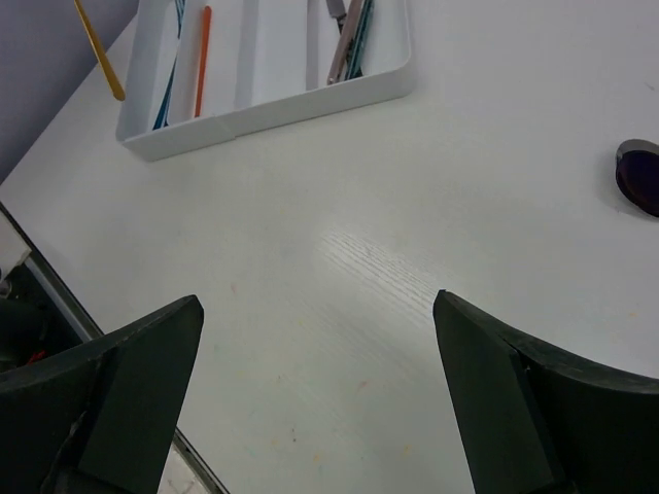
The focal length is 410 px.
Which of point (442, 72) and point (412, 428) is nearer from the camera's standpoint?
point (412, 428)

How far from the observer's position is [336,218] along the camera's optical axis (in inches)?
14.47

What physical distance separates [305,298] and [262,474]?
0.14 m

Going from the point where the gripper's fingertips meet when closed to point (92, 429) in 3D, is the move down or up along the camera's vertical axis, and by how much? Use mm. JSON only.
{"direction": "down", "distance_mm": 17}

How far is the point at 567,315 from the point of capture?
10.96 inches

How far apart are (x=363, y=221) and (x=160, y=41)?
412mm

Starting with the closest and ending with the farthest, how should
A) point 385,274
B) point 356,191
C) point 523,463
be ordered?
point 523,463 → point 385,274 → point 356,191

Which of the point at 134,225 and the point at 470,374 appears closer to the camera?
the point at 470,374

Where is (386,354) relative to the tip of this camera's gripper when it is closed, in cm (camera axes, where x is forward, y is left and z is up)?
(16.4, -4.8, -6.1)

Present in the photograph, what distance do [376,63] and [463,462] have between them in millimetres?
357

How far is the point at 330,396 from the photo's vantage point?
31.8 cm

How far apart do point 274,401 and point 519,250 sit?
0.744 feet

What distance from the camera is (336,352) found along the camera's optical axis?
0.33 metres

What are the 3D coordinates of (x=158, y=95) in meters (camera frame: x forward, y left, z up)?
(0.513, 0.220, 0.197)

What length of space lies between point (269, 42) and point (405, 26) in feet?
0.52

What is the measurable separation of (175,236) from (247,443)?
220mm

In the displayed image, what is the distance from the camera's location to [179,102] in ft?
1.55

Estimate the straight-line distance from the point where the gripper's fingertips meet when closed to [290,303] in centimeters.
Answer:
21.1

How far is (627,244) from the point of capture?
0.915ft

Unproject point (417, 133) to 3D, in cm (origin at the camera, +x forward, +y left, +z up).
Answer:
(36.5, -7.7, 10.5)

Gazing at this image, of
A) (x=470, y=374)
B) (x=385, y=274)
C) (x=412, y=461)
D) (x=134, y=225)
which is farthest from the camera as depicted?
(x=134, y=225)

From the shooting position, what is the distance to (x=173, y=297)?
40.3 cm

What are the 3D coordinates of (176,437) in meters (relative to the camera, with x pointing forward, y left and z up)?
(0.353, 0.136, -0.165)

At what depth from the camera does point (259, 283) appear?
37.3 centimetres

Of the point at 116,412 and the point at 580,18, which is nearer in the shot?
the point at 116,412

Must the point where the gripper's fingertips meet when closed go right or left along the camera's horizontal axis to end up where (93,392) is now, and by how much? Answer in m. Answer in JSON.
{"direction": "left", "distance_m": 0.043}

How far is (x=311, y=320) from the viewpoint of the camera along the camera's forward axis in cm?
34.4
